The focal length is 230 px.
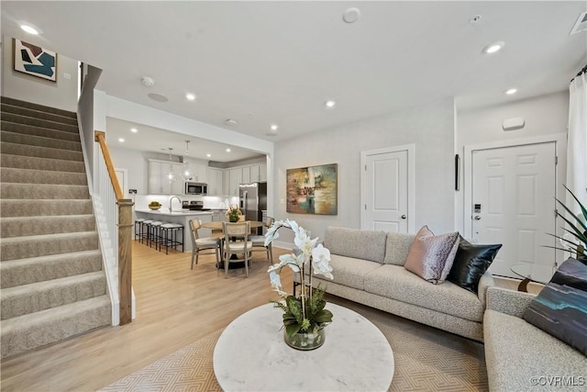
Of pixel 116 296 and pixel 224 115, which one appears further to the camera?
pixel 224 115

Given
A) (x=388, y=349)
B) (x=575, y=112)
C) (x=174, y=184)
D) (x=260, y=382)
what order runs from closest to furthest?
(x=260, y=382) → (x=388, y=349) → (x=575, y=112) → (x=174, y=184)

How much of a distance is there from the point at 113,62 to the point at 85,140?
1.88 m

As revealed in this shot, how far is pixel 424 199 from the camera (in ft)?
12.1

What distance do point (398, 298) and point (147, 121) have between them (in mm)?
4388

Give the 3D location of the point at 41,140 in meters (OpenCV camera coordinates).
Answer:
(-3.93, -0.87, 3.52)

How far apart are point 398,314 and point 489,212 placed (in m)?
2.75

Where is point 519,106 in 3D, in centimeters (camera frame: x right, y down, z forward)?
(346, -138, 345)

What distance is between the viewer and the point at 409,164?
3.80 metres

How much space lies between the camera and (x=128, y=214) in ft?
7.64

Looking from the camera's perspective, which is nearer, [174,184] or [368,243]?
[368,243]

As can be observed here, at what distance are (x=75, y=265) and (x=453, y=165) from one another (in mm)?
4982

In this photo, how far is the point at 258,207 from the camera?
6930 mm

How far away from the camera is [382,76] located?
283cm

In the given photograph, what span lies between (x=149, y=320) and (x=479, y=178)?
16.4 feet

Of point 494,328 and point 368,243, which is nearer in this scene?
point 494,328

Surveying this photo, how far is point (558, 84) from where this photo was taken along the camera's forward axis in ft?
9.87

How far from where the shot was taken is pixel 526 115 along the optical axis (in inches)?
134

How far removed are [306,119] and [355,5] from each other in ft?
8.55

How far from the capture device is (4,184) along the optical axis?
2688 mm

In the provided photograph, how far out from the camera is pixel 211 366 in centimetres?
171

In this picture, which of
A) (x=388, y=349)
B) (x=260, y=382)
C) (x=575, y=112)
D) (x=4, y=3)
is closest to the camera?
(x=260, y=382)

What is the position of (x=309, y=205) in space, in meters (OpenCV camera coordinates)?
(0.37, 0.21, 5.14)
